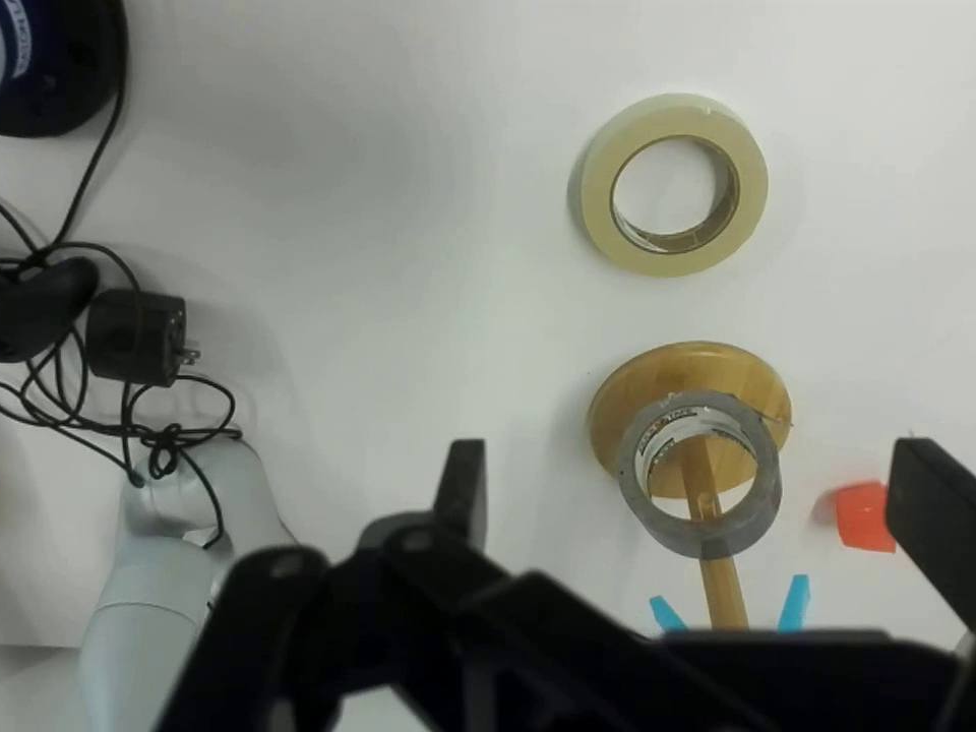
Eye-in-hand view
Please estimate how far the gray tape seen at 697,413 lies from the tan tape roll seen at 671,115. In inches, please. 7.7 in.
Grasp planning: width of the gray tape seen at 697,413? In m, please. 0.100 m.
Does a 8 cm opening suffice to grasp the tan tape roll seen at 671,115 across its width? No.
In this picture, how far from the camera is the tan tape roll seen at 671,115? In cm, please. 44.7 cm.
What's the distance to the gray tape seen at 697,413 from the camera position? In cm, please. 50.7 cm.
